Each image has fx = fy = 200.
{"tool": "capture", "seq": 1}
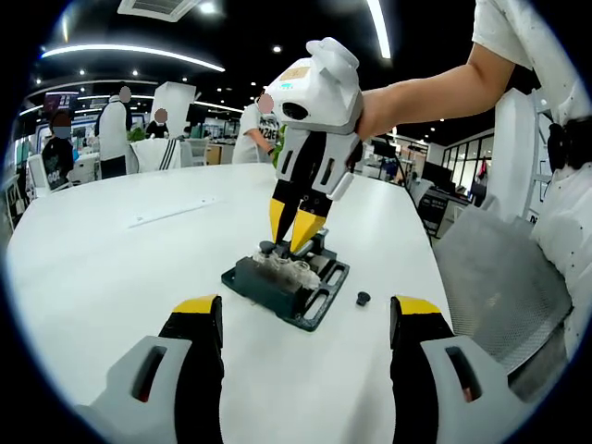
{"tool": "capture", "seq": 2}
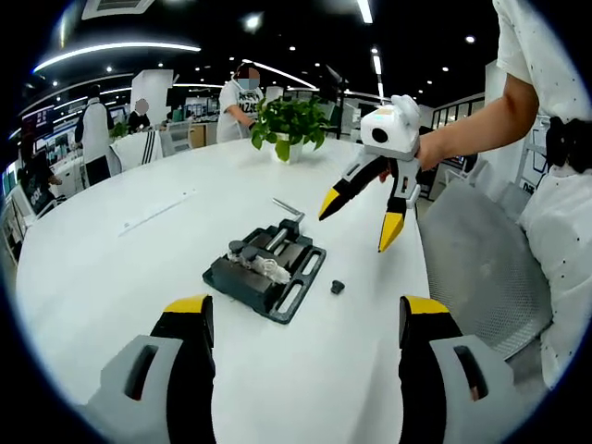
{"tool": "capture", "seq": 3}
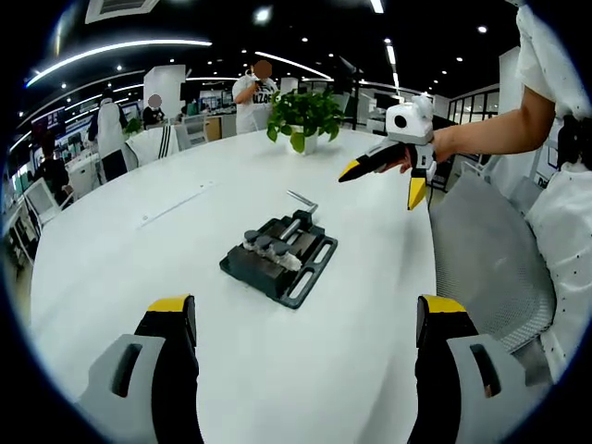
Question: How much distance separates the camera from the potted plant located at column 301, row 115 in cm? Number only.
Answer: 70

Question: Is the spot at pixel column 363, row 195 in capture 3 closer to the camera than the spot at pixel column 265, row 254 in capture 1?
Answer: nope

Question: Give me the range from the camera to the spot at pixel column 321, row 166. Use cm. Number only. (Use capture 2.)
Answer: 84

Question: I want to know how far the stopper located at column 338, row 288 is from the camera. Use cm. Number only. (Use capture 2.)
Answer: 25

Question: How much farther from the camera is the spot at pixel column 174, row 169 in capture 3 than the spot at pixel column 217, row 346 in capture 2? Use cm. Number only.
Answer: 51

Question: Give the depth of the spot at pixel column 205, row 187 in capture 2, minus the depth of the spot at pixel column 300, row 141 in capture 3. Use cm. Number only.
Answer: -20

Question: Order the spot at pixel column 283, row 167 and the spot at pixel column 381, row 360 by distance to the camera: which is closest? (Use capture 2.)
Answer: spot at pixel column 381, row 360

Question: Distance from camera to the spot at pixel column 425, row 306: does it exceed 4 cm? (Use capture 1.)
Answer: yep

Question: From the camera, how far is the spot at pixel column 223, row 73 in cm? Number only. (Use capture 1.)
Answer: 337

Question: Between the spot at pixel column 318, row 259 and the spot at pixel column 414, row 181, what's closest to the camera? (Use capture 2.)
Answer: spot at pixel column 414, row 181

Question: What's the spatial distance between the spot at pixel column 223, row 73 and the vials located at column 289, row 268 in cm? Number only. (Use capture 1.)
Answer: 494

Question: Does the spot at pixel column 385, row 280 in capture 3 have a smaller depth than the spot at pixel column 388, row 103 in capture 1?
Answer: nope

